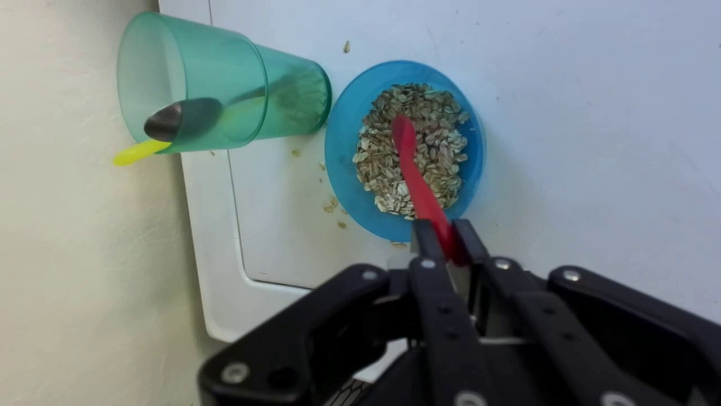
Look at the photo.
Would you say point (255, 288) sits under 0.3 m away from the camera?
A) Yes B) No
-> B)
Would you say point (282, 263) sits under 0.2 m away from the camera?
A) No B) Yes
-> A)
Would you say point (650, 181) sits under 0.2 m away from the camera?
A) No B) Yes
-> A)
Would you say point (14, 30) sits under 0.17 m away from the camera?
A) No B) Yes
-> A)
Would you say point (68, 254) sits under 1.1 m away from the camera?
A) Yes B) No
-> A)
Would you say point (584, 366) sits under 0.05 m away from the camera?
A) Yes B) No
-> B)
